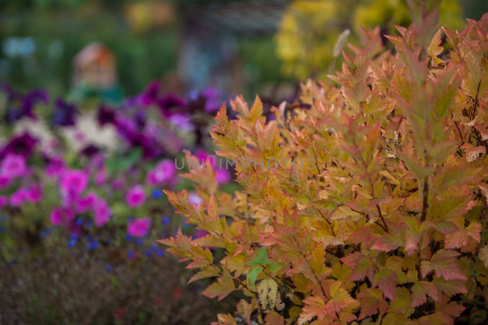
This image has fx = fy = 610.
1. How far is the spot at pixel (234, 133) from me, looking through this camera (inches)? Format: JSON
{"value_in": 28.6}
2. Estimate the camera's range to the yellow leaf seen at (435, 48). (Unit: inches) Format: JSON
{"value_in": 29.7}
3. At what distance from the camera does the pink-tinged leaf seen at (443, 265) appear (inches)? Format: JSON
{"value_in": 25.5}
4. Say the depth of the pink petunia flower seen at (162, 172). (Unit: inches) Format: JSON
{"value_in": 53.1}
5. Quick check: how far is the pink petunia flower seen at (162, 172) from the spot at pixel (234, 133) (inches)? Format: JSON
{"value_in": 25.5}
